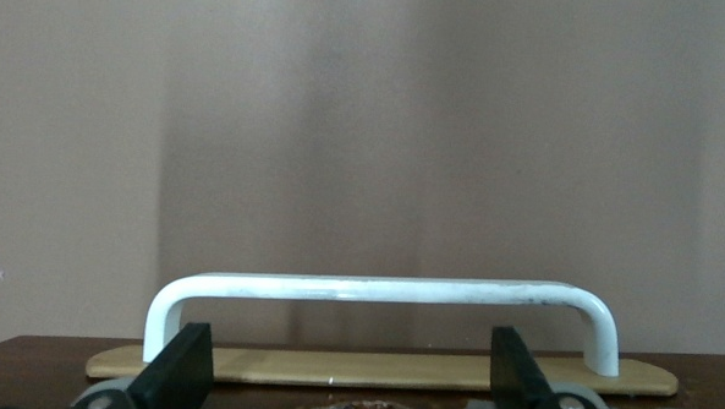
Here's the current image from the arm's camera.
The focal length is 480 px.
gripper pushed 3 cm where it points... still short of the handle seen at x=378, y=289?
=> No.
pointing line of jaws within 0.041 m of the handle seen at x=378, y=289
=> Yes.
